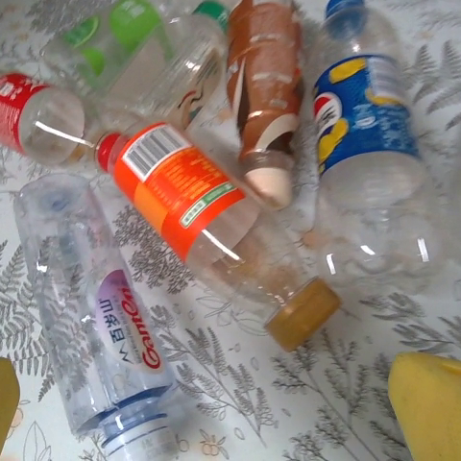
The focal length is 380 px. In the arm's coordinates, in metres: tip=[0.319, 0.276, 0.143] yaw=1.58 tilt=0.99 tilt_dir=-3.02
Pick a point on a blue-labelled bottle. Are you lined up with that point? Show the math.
Blue-labelled bottle: pixel (111, 370)
Going straight down, the gripper lands at: (245, 415)
Offset right in the picture ≈ -0.058 m
Offset up in the picture ≈ 0.019 m
Picture right, in the arm's axes = (cos(yaw), sin(yaw)) = (cos(1.58), sin(1.58)) = (-0.009, 1.000)
Picture up, in the arm's axes = (-sin(yaw), cos(yaw)) = (-1.000, -0.009)
Move = offset right × picture right + offset up × picture up = -0.058 × (-0.009, 1.000) + 0.019 × (-1.000, -0.009) = (-0.018, -0.058) m
New position = tip + move = (0.319, 0.276) + (-0.018, -0.058) = (0.301, 0.218) m
Distance to move = √((-0.018)² + (-0.058)²) = 0.061 m
Lined up (within 0.02 m)? 0.061 ≥ 0.02, so no
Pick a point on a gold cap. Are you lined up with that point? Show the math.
Gold cap: pixel (316, 303)
Going straight down, the gripper lands at: (245, 415)
Offset right in the picture ≈ 0.041 m
Offset up in the picture ≈ 0.045 m
Picture right, in the arm's axes = (cos(yaw), sin(yaw)) = (cos(1.58), sin(1.58)) = (-0.009, 1.000)
Picture up, in the arm's axes = (-sin(yaw), cos(yaw)) = (-1.000, -0.009)
Move = offset right × picture right + offset up × picture up = 0.041 × (-0.009, 1.000) + 0.045 × (-1.000, -0.009) = (-0.045, 0.041) m
New position = tip + move = (0.319, 0.276) + (-0.045, 0.041) = (0.274, 0.317) m
Distance to move = √((-0.045)² + 0.041²) = 0.061 m
Lined up (within 0.02 m)? 0.061 ≥ 0.02, so no
